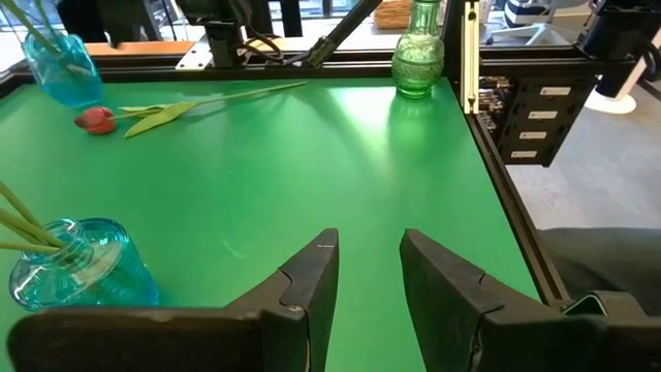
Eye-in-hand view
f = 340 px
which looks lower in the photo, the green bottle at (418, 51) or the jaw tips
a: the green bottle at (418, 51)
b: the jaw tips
b

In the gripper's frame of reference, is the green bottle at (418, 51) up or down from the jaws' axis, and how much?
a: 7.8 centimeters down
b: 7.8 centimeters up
b

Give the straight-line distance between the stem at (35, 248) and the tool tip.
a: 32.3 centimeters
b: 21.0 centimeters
b

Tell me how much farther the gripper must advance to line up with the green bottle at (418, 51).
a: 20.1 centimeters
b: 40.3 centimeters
b

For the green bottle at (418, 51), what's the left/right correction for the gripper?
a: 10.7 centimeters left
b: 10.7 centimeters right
b

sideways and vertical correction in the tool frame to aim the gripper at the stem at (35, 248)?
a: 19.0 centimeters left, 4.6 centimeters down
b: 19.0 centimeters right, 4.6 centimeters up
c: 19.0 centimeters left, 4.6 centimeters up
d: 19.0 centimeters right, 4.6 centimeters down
a

